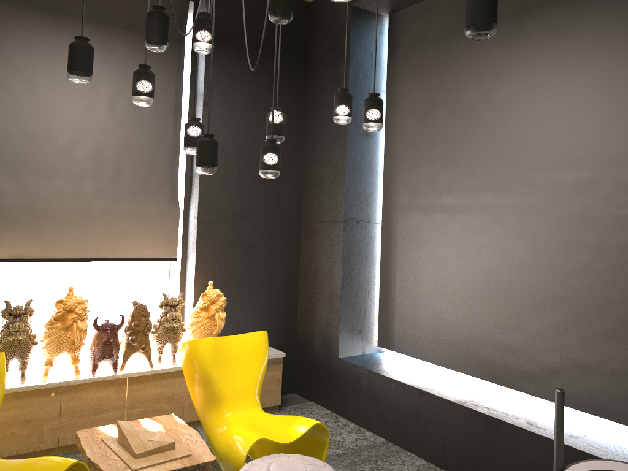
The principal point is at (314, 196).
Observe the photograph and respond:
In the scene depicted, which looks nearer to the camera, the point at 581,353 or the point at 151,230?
the point at 581,353

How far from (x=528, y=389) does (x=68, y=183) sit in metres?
3.83

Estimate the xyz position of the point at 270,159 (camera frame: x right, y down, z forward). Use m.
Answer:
(-0.26, -0.22, 3.17)

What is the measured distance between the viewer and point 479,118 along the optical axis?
424cm

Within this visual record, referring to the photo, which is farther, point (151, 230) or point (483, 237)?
point (151, 230)

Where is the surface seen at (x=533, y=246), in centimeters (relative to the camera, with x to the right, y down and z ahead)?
(154, 35, 380)

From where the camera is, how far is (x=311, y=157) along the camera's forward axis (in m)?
5.36

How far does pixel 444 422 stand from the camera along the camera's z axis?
150 inches

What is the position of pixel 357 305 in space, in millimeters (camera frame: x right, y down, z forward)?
(396, 1002, 4962)

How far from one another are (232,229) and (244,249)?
23 cm

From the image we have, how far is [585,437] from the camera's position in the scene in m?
3.20

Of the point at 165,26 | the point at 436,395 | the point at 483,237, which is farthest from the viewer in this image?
the point at 483,237

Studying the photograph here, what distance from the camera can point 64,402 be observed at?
380cm

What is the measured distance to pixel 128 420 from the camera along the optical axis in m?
4.06

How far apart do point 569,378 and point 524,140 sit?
1.64 meters

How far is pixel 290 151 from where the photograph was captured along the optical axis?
17.6 feet

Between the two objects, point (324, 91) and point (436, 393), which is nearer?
point (436, 393)

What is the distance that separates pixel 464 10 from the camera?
443cm

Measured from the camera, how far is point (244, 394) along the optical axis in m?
3.77

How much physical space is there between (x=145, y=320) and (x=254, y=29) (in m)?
2.83

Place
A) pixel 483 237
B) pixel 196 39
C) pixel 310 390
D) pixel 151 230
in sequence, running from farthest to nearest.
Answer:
pixel 310 390 > pixel 151 230 > pixel 483 237 > pixel 196 39

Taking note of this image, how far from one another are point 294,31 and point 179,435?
12.4ft

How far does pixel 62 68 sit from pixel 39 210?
45.6 inches
